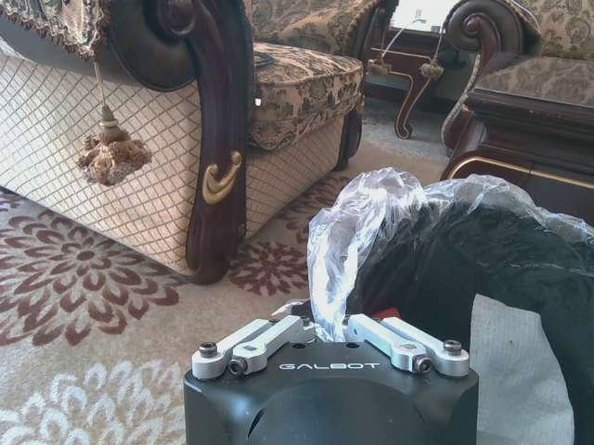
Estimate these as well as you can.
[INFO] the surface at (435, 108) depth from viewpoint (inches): 98.1
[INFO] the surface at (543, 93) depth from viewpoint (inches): 20.8
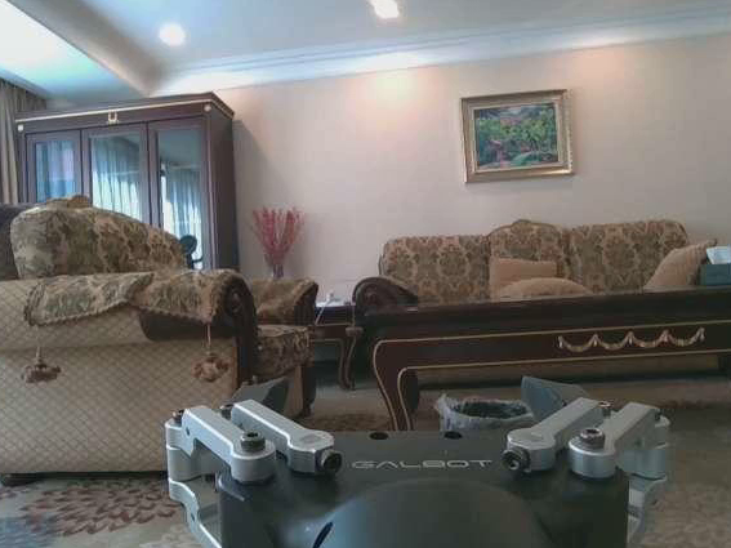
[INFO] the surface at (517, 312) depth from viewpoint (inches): 64.7
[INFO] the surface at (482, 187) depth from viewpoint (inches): 151.0
